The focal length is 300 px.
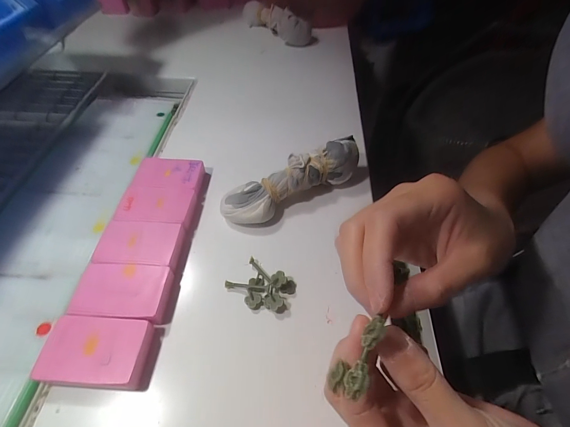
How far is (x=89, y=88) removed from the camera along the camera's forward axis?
0.462 metres

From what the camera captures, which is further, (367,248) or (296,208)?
(296,208)

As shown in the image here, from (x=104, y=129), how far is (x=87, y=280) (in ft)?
0.747

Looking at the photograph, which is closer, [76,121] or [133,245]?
[133,245]

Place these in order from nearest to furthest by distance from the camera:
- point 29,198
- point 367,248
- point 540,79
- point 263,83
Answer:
point 367,248, point 29,198, point 263,83, point 540,79

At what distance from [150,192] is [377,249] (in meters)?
0.254

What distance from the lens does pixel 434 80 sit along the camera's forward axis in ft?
2.761

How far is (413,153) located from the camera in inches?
38.37

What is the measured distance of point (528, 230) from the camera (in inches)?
10.08

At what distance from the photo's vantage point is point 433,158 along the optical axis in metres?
0.973

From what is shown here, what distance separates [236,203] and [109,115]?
25.3 cm

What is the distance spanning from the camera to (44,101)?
43.4 centimetres

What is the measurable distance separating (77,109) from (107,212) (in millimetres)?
221

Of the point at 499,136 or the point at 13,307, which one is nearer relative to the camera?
the point at 13,307

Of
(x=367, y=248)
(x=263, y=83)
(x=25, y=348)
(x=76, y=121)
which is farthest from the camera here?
(x=263, y=83)

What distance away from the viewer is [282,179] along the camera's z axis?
304 millimetres

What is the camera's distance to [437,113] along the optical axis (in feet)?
2.953

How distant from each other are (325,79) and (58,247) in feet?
1.690

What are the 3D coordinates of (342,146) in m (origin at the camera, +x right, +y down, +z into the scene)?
(0.060, -0.070, 0.316)

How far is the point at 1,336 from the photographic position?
0.765 feet

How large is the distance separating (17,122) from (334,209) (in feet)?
1.433

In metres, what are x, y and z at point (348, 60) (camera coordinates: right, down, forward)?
(0.120, -0.290, 0.574)

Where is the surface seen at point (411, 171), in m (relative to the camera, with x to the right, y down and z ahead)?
(0.415, -0.140, 1.000)
